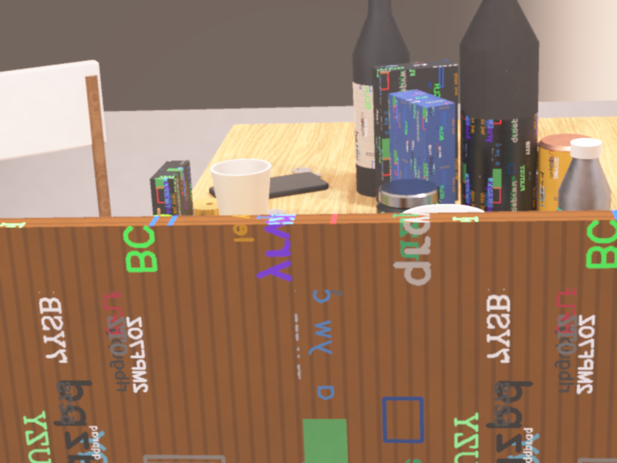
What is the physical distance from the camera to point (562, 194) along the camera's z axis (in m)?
1.213

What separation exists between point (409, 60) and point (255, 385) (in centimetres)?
83.3

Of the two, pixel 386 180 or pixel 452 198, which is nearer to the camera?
pixel 452 198

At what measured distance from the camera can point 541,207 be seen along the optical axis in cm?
139.3

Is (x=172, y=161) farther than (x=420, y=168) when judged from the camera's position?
Yes

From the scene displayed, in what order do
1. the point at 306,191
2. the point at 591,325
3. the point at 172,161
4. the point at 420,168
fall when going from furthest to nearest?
1. the point at 306,191
2. the point at 172,161
3. the point at 420,168
4. the point at 591,325

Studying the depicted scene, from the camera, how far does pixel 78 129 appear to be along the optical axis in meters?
2.691

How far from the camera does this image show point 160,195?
4.710ft

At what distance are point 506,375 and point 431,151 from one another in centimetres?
58.5

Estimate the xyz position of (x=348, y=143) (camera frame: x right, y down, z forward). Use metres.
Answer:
(0.061, -0.135, 1.885)

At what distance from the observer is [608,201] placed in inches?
47.60

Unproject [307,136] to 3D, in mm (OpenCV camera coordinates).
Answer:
(-2, -152, 1942)

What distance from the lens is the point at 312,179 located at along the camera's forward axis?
1680 mm

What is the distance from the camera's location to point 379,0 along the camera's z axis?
155.2 centimetres

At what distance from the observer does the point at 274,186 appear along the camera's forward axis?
1.657 metres

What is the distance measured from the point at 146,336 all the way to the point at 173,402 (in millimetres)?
52

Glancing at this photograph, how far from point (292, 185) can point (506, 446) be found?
34.21 inches

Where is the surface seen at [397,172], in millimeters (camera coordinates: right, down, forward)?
(105, -69, 1433)

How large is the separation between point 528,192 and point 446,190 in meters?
0.093

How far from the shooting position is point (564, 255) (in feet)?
2.557

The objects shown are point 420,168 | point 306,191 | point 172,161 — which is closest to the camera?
point 420,168

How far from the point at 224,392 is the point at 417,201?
1.570ft

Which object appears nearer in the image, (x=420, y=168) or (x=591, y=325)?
(x=591, y=325)
